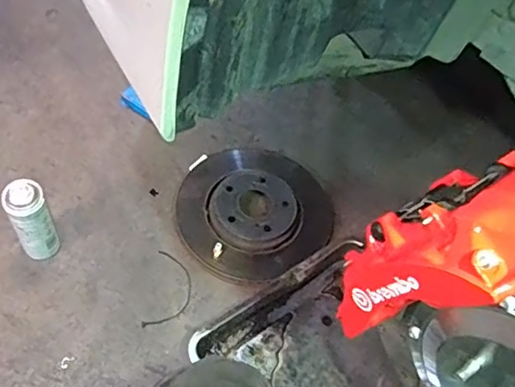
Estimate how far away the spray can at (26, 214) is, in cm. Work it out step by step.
Endpoints: (16, 179), (44, 260)
Actual span ≈ 14.3 cm
Apparent span = sqrt((44 - 16)^2 + (260 - 179)^2) = 86 px
Focal length ≈ 550 px
Depth = focal length * actual span / apparent span = 550 * 14.3 / 86 = 91.5 cm
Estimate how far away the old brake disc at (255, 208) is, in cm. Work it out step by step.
Endpoints: (174, 216), (335, 216)
Actual span ≈ 30.0 cm
Apparent span = 335 - 174 = 161 px
Depth = focal length * actual span / apparent span = 550 * 30.0 / 161 = 102.5 cm
